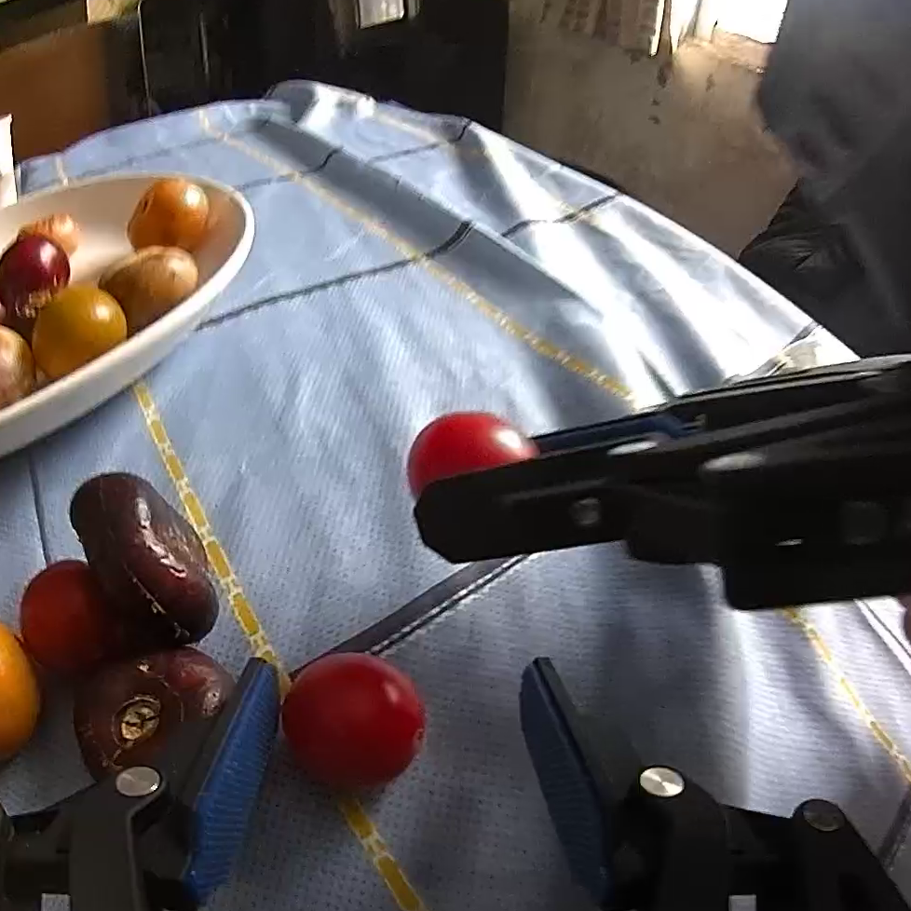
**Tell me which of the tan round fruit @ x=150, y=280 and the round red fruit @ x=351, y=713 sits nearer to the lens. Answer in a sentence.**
Weighing the tan round fruit @ x=150, y=280 against the round red fruit @ x=351, y=713 for camera distance, the nearer is the round red fruit.

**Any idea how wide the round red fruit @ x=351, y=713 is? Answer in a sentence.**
The round red fruit @ x=351, y=713 is approximately 1.2 in in width.

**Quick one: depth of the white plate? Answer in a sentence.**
The depth at the white plate is 11.0 in.

